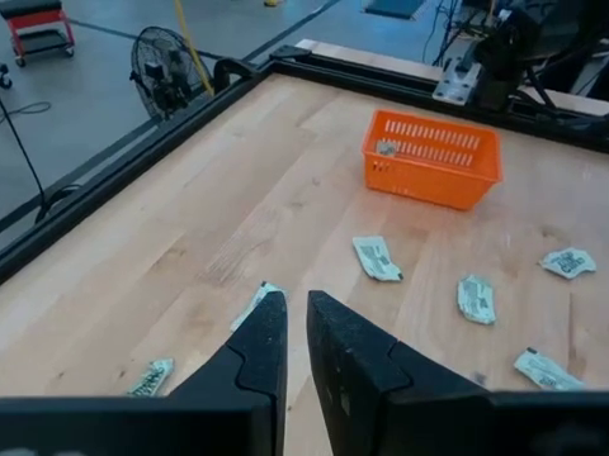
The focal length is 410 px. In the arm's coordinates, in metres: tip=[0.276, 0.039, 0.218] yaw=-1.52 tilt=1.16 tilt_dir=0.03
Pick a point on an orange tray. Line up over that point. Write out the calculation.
Orange tray: at (444, 170)
Spot straight below the gripper: below the picture
Offset right in the picture ≈ 0.206 m
Offset up in the picture ≈ 0.309 m
Picture right, in the arm's axes = (cos(yaw), sin(yaw)) = (cos(-1.52), sin(-1.52)) = (0.051, -0.999)
Picture up, in the arm's axes = (-sin(yaw), cos(yaw)) = (0.999, 0.051)
Move = offset right × picture right + offset up × picture up = 0.206 × (0.051, -0.999) + 0.309 × (0.999, 0.051) = (0.319, -0.190) m
Goal = tip + move = (0.276, 0.039) + (0.319, -0.190) = (0.595, -0.151) m
Length of the move = √(0.319² + (-0.190)²) = 0.371 m
Lined up already (within 0.02 m)? 0.371 ≥ 0.02, so no
